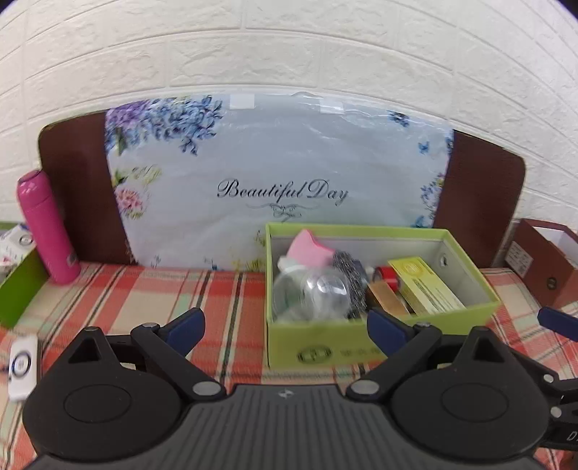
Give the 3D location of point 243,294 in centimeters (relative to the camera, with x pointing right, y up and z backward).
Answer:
(-5.8, -7.0, -36.7)

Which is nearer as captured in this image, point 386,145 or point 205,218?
point 386,145

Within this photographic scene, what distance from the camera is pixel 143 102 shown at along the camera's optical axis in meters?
0.278

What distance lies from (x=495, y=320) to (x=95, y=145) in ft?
2.186

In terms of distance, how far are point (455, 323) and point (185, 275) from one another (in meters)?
0.376

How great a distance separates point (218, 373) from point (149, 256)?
0.235 m

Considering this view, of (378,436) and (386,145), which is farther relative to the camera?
(386,145)

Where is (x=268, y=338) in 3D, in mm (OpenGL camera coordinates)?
(-16, -86, -236)

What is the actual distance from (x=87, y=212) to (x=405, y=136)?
0.490 m

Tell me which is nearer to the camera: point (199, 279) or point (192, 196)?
point (192, 196)

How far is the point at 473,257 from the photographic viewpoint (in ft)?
1.429

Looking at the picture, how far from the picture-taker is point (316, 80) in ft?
0.958

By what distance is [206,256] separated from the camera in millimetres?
404

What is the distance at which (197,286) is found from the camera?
1.226 feet

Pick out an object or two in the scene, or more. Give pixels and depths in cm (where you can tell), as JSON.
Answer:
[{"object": "pink sponge", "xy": [311, 250], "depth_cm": 33.5}, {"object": "yellow box", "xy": [426, 286], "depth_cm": 32.6}, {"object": "clear plastic cup", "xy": [318, 295]}, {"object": "tan carton", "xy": [388, 302]}, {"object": "floral bag", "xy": [282, 192], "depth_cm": 34.9}, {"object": "brown box", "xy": [546, 260]}]

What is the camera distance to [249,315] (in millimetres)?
336

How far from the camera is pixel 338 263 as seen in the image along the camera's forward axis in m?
0.320

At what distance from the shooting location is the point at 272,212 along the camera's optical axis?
367 mm
